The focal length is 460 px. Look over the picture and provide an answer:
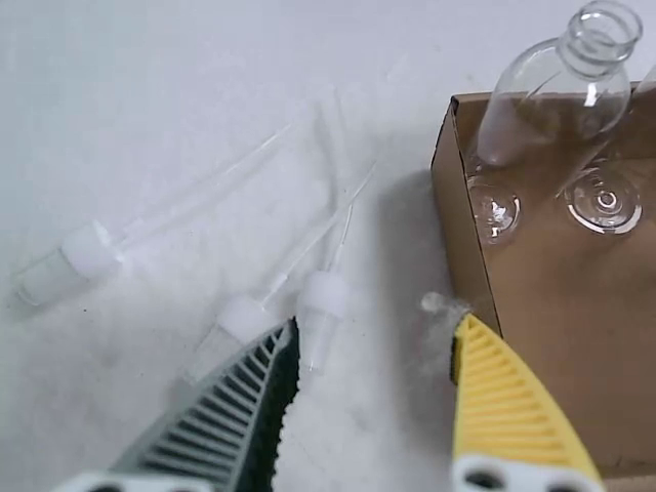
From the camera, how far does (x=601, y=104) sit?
148mm

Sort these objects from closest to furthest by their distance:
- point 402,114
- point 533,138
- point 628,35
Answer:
point 628,35
point 533,138
point 402,114

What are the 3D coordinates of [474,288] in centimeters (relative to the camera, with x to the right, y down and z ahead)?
(5.7, 1.5, 18.1)

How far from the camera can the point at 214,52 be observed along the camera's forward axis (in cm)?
27.1

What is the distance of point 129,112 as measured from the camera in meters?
0.252

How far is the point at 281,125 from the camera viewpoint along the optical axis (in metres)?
0.248

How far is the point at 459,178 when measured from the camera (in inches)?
7.56

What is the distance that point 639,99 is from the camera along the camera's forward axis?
0.652 ft

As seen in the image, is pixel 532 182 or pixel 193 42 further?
pixel 193 42

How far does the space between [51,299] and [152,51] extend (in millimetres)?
153

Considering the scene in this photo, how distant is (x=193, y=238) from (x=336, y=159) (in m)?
0.082

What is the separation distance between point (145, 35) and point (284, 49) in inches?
3.31

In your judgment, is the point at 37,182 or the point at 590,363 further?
the point at 37,182

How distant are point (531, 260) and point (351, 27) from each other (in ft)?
0.567

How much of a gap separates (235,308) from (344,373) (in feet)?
0.182

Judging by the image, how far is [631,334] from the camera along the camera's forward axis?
20.0 centimetres

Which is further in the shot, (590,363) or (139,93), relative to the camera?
(139,93)

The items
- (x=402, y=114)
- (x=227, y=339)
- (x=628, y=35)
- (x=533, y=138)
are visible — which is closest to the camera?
(x=628, y=35)

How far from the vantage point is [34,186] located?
0.762 feet

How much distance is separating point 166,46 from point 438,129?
0.541ft

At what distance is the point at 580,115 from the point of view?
15.3cm

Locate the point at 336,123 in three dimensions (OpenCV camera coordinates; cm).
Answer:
(0.5, -6.8, 24.9)

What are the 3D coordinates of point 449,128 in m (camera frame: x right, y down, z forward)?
(0.053, -0.052, 0.200)
